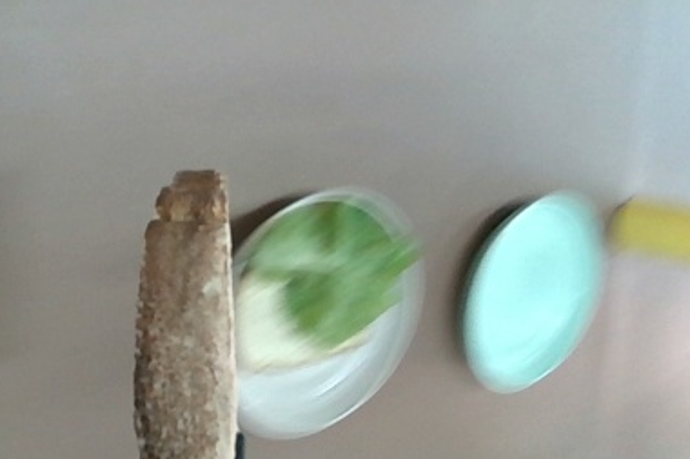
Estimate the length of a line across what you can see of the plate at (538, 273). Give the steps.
Real size ≈ 21.3 cm
Opposite edges: (508, 390), (558, 193)
Apparent size = √((558 − 508)² + (390 − 193)²) = 203 px
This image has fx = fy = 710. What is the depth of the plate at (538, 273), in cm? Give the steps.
Distance = focal length × real size ÷ apparent size = 710 × 21.3 ÷ 203 = 74.5 cm
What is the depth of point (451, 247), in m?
0.671
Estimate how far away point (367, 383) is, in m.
0.623
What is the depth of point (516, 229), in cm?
71.0
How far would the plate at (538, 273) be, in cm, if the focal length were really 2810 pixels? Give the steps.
Distance = focal length × real size ÷ apparent size = 2810 × 21.3 ÷ 203 = 294.8 cm
